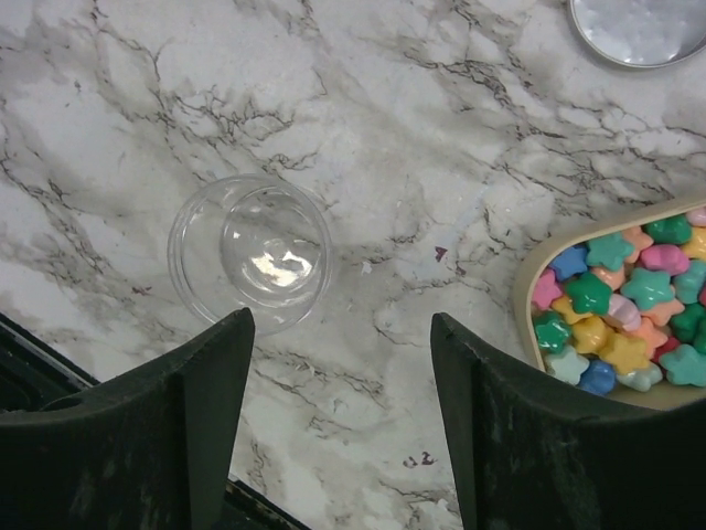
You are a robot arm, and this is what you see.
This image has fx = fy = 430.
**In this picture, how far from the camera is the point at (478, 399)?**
0.094 m

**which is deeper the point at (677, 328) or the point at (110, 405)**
the point at (677, 328)

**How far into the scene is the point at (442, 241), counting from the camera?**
0.264 m

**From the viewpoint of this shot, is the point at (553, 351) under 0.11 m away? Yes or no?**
no

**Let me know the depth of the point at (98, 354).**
0.302 m

